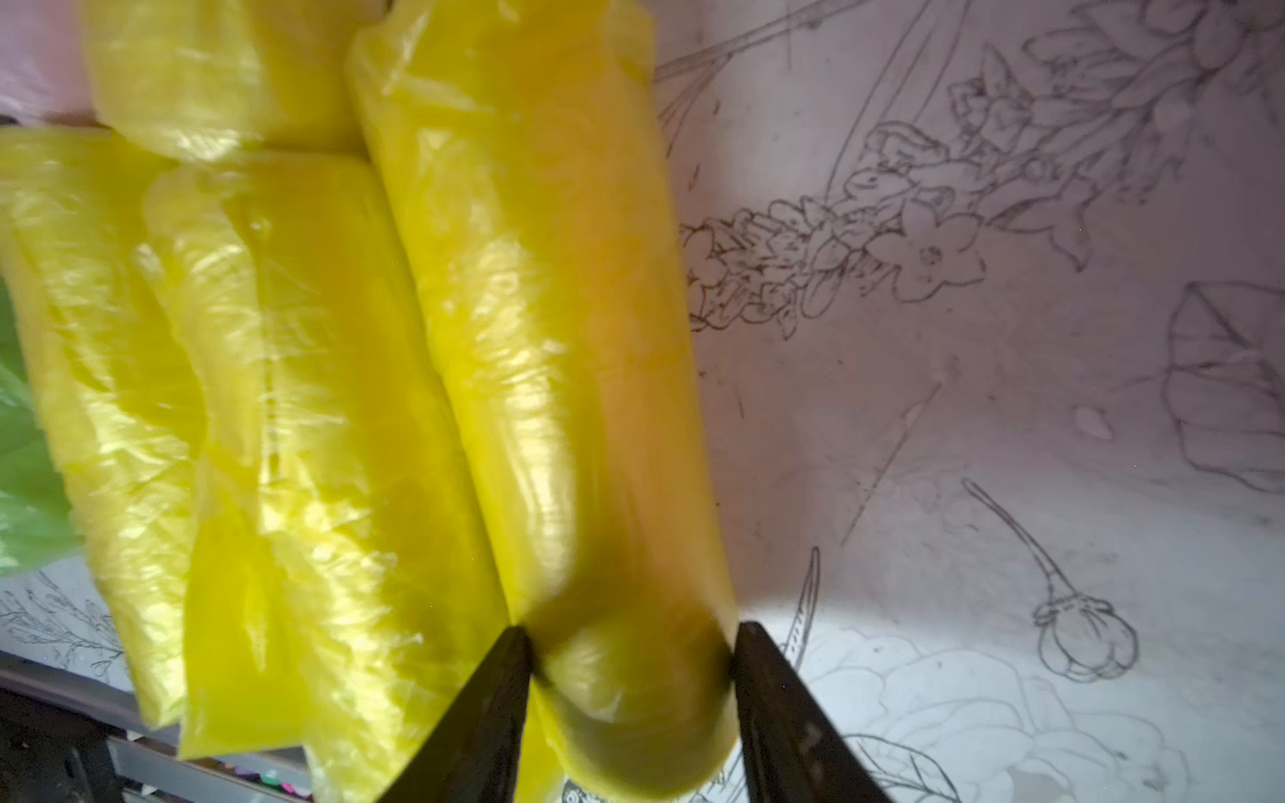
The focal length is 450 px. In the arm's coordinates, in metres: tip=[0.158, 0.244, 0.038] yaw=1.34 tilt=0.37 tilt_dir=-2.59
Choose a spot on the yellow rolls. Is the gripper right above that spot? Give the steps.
Yellow rolls: at (543, 349)
Spot straight below the gripper: (633, 651)
Error right in the picture: about -0.014 m
Error up in the picture: about 0.060 m
Picture right, in the arm's axes = (cos(yaw), sin(yaw)) = (cos(1.34), sin(1.34)) = (0.229, 0.973)
Picture up, in the arm's axes = (-sin(yaw), cos(yaw)) = (-0.973, 0.229)
Move = error right * picture right + error up * picture up = -0.014 * (0.229, 0.973) + 0.060 * (-0.973, 0.229) = (-0.062, 0.000) m
New position = tip + move = (0.158, 0.244) + (-0.062, 0.000) = (0.096, 0.244) m
Distance to move = sqrt((-0.062)^2 + 0.000^2) = 0.062 m
Lined up (within 0.02 m)? 0.062 >= 0.02, so no
